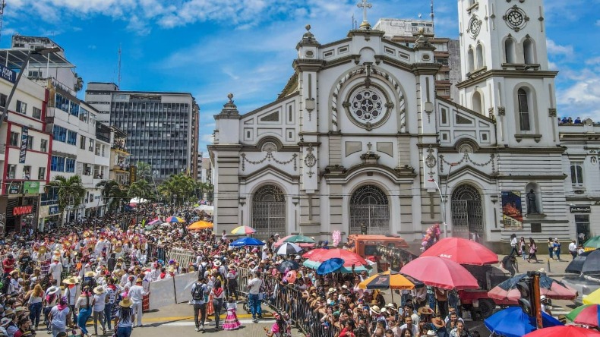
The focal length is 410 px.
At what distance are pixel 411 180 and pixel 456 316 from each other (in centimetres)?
1910

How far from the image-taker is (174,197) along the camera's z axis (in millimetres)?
72375

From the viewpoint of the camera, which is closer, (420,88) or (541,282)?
(541,282)

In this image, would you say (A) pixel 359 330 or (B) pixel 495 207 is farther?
(B) pixel 495 207

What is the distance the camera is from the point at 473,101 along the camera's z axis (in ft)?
108

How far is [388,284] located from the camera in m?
12.1

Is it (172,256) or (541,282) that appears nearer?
(541,282)

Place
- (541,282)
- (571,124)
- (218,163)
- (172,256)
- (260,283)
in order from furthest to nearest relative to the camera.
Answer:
(571,124) → (218,163) → (172,256) → (260,283) → (541,282)

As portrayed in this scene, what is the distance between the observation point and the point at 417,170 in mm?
29078

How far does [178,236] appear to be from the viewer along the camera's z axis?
2827cm

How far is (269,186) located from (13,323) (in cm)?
1924

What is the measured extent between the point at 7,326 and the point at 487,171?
29.1 meters

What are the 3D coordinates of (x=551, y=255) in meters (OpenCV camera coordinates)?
(17.13, 5.92, 27.91)

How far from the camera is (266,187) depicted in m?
28.3

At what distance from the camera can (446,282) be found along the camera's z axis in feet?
35.6

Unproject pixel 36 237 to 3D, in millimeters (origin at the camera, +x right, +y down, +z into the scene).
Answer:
(-17704, 4662, 27516)

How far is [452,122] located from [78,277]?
25525mm

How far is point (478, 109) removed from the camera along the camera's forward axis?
108 ft

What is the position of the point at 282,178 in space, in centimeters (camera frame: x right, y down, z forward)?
(-122, 70, 2814)

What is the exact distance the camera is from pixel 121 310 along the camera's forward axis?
37.2 feet

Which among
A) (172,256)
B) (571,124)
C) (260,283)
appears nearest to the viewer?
(260,283)

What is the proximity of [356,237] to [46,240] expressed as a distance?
16.9 m

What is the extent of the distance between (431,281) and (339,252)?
4792 millimetres
